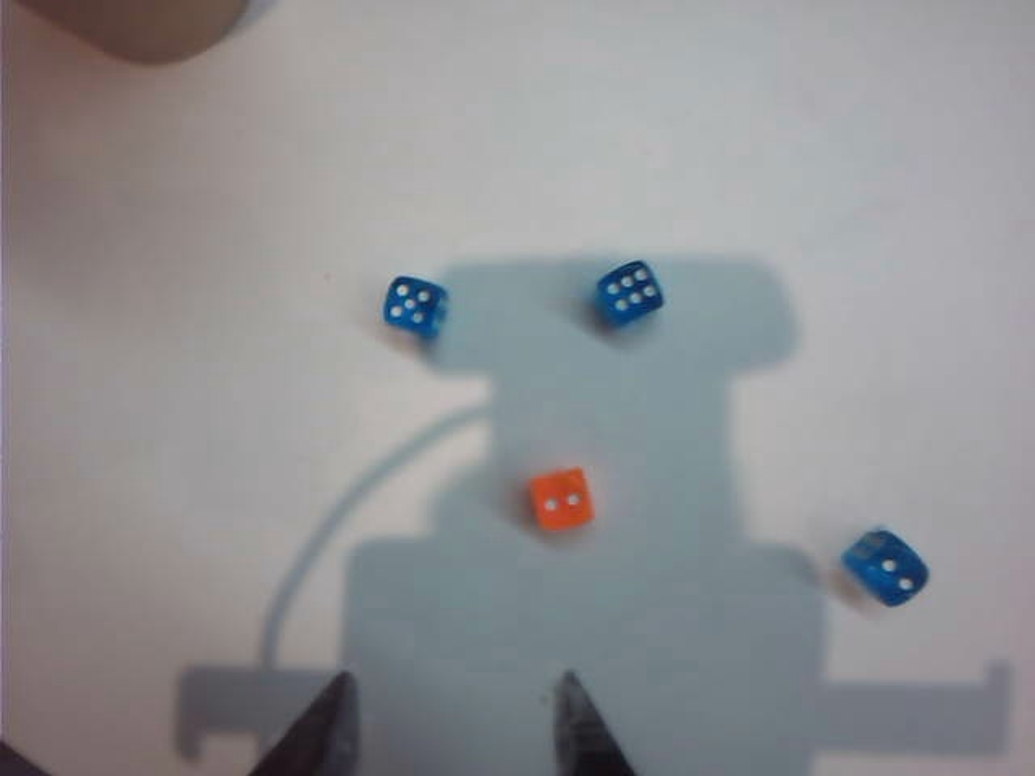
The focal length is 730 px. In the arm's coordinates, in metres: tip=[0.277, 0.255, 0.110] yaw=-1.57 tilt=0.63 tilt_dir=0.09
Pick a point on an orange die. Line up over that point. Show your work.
Orange die: at (561, 500)
Going straight down, the gripper lands at: (513, 572)
Gap right in the picture ~ 0.011 m
Gap up in the picture ~ 0.017 m
Picture right, in the arm's axes = (cos(yaw), sin(yaw)) = (cos(-1.57), sin(-1.57)) = (0.001, -1.000)
Picture up, in the arm's axes = (-sin(yaw), cos(yaw)) = (1.000, 0.001)
Move = gap right * picture right + gap up * picture up = 0.011 * (0.001, -1.000) + 0.017 * (1.000, 0.001) = (0.017, -0.011) m
Target = tip + move = (0.277, 0.255) + (0.017, -0.011) = (0.294, 0.244) m
Distance to move = sqrt(0.017**2 + (-0.011)**2) = 0.02025 m
Lined up before the move (within 0.02 m)? 0.02025 >= 0.02, so no
